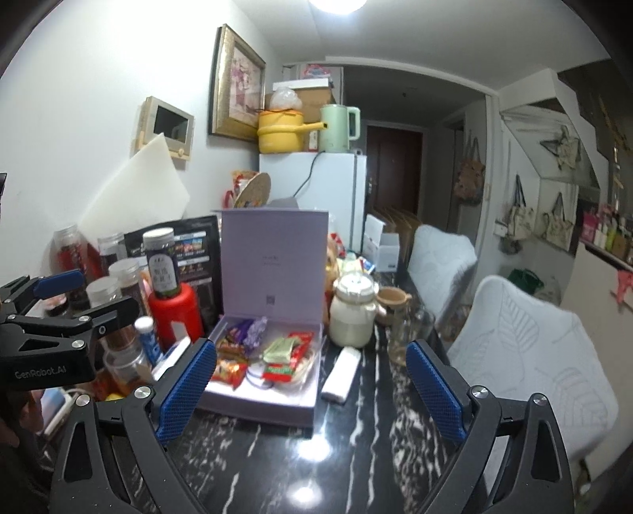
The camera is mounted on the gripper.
Query: Find the true width of the white jar. Round it.
Result: From the image, the width of the white jar is estimated at 0.09 meters.
Query: Straight-line distance, the red container at column 181, row 307 to the white jar at column 352, row 311? Round it.
Result: The red container at column 181, row 307 and the white jar at column 352, row 311 are 0.32 meters apart.
Query: What's the depth to the red container at column 181, row 307? Round it.
Result: Relative to the camera, the red container at column 181, row 307 sits at a depth of 0.39 meters.
Query: The length of the white jar is what? Round it.
Result: A ruler laid along the white jar would read about 0.15 meters.
Query: Estimate how far from the lens the white jar is. Round it.
Result: The distance between the lens and the white jar is 0.47 meters.
